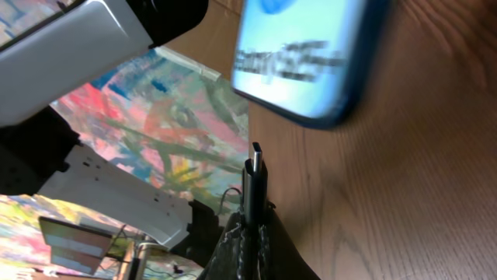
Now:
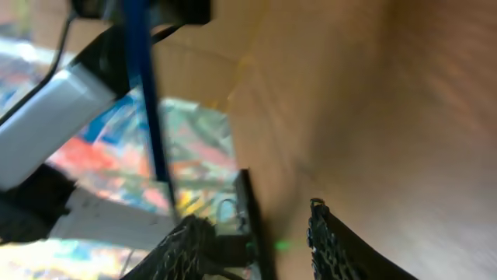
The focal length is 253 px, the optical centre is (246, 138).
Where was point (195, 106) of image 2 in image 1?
[216, 75]
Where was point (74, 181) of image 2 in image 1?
[78, 134]
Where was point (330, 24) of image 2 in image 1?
[412, 25]
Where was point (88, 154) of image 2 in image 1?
[95, 98]
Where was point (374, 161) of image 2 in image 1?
[438, 208]
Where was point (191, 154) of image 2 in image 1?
[199, 123]
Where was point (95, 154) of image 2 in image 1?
[102, 99]
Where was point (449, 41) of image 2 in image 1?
out of view
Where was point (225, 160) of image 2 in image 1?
[234, 138]
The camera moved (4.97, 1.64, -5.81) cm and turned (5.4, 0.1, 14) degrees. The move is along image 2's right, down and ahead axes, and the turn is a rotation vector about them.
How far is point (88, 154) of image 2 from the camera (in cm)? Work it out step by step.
In image 1: (95, 98)
Lens distortion: small
Corrected for the turn = (95, 98) rotated by (-5.4, -0.1, -14) degrees = (93, 159)
Parallax in x = 93 − 88 = 5 px, too small to triangulate
Depth by eye ≈ 101.5 cm
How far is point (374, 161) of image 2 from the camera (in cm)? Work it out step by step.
In image 1: (438, 208)
Lens distortion: small
Corrected for the turn = (438, 208) rotated by (-5.4, -0.1, -14) degrees = (456, 184)
Parallax in x = 456 − 374 = 82 px
Pixels from centre = 456 − 246 = 210 px
Depth = (focal length × move right − pixels from centre × move ahead) ÷ parallax = (253 × 4.97 − 210 × (-5.81)) ÷ 82 = (1257.41 − (-1220.1)) ÷ 82 = 2477.51 ÷ 82 = 30.2 cm
